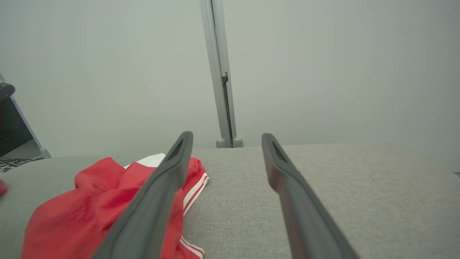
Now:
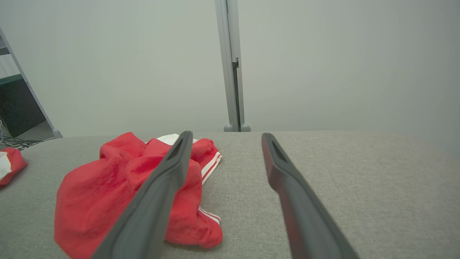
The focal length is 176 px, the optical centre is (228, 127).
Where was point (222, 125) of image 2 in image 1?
[214, 139]
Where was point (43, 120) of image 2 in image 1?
[30, 138]
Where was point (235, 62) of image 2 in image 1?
[225, 76]
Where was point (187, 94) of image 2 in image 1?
[177, 109]
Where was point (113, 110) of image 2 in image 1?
[101, 127]
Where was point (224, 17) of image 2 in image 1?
[212, 33]
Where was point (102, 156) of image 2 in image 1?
[76, 185]
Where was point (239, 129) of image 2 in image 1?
[231, 143]
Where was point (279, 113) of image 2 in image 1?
[271, 126]
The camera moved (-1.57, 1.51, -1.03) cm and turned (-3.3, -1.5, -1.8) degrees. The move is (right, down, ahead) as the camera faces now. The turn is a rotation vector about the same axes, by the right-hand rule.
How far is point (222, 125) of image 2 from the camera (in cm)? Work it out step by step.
Same point in image 1: (214, 139)
Lens distortion: small
Without the rotation = (214, 139) rotated by (3.3, 1.5, 1.8) degrees = (218, 128)
Disparity in x = 218 − 222 = -4 px, too small to triangulate
Estimated depth ≈ 73.5 cm
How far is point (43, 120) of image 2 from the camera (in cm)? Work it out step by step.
Same point in image 1: (30, 138)
Lens distortion: too large to triangulate
Estimated depth ≈ 178.7 cm
